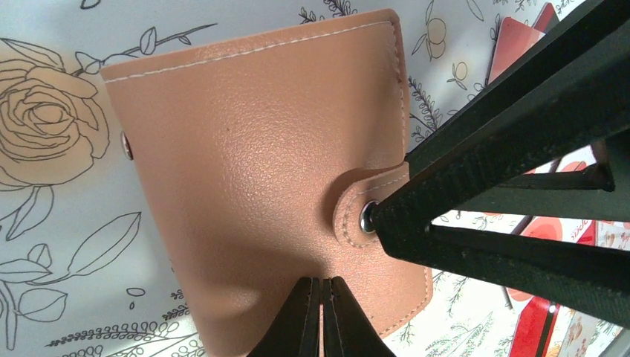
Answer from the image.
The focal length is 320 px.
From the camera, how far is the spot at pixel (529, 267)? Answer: 2.7 inches
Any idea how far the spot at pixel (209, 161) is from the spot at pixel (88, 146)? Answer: 1.1 inches
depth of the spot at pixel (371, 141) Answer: 3.6 inches
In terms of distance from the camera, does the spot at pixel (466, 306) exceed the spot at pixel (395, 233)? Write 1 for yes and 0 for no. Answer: 1
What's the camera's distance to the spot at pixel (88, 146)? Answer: 2.9 inches
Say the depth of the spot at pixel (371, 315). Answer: 4.2 inches
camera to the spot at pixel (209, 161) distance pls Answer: 2.8 inches
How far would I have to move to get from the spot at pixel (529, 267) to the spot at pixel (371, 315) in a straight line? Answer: 2.1 inches
